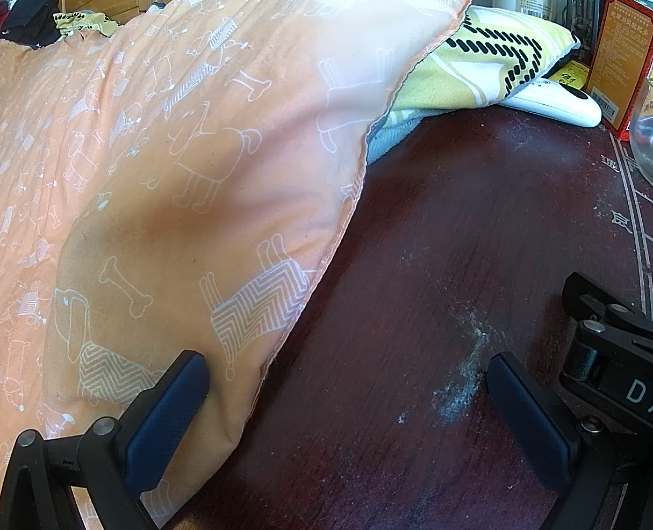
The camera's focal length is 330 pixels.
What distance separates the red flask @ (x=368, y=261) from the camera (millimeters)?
This image doesn't seem to have a red flask in it.
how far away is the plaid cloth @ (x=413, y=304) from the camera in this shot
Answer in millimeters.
This image doesn't seem to have a plaid cloth in it.
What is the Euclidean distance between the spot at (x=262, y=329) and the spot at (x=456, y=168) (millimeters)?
Best guess: 97 mm.
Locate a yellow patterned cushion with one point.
(x=492, y=59)
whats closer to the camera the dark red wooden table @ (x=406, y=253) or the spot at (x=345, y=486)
The spot at (x=345, y=486) is closest.
